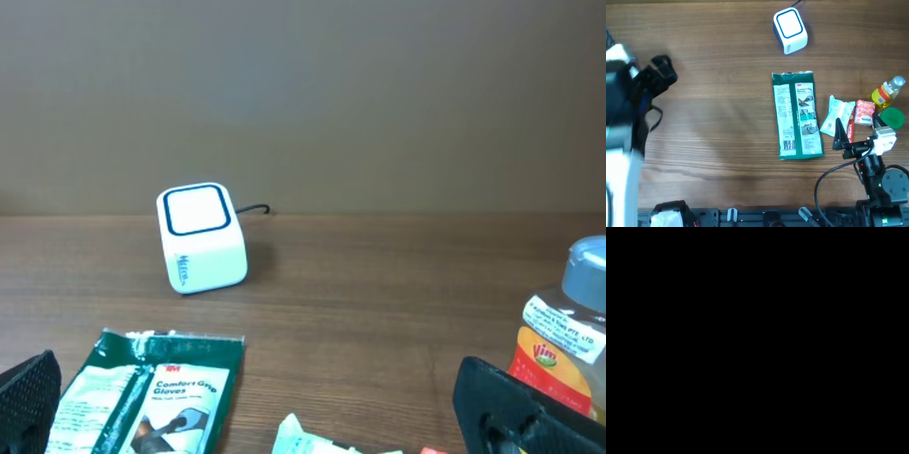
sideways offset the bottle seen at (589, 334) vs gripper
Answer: 6.5 inches right.
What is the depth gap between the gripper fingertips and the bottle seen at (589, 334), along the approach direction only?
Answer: About 3.6 inches.
